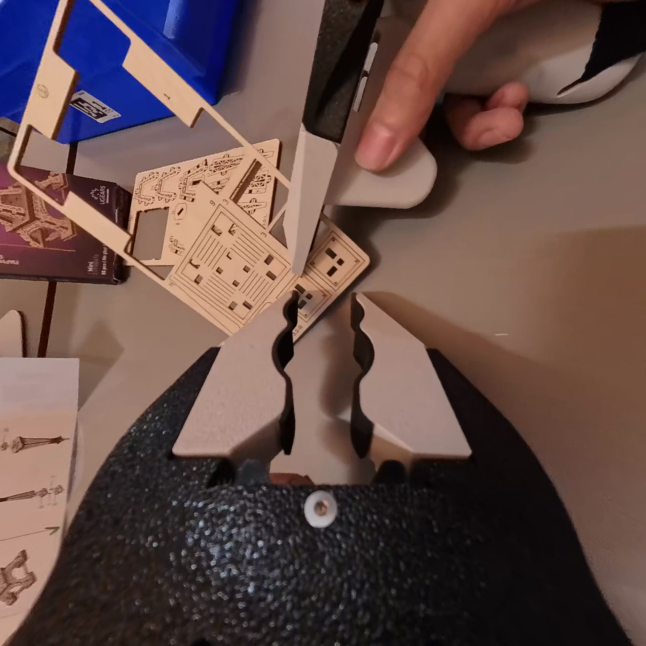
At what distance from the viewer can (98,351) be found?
0.260 m

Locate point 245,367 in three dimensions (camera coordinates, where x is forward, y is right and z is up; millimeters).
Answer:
(87, -25, -14)

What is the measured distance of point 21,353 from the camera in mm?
322

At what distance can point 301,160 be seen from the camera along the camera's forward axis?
0.105 m

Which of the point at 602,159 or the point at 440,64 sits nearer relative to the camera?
the point at 440,64

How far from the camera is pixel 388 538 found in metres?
0.046

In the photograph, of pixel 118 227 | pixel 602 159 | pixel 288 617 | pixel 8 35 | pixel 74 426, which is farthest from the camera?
pixel 74 426

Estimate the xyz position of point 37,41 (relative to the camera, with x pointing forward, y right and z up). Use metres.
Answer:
(0.187, -0.197, 0.194)

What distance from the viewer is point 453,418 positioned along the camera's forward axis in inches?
2.81

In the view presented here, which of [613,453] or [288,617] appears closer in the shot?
[288,617]

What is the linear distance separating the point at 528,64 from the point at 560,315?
0.099m

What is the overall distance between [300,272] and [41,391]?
25.5cm

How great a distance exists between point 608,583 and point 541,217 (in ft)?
0.483

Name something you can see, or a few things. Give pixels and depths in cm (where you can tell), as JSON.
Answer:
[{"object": "purple kit box", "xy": [52, 226], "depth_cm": 22.9}, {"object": "instruction sheet", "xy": [35, 455], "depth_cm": 24.1}, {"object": "blue box", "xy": [122, 52]}]

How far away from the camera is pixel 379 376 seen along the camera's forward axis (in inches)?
3.30

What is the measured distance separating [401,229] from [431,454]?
0.397ft

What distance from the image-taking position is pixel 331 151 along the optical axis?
101 mm

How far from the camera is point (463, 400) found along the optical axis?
7.6 cm
